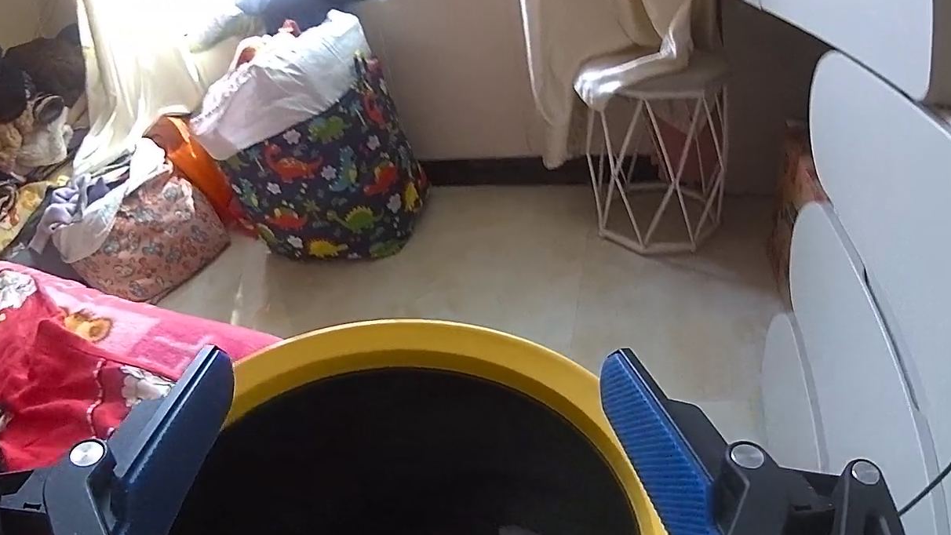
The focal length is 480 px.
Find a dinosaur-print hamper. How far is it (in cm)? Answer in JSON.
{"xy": [340, 184], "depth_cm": 115.8}
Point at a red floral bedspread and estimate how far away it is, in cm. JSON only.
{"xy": [60, 358], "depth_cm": 31.5}
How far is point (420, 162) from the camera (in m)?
1.512
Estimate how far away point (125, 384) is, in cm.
29.0
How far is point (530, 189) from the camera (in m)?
1.408
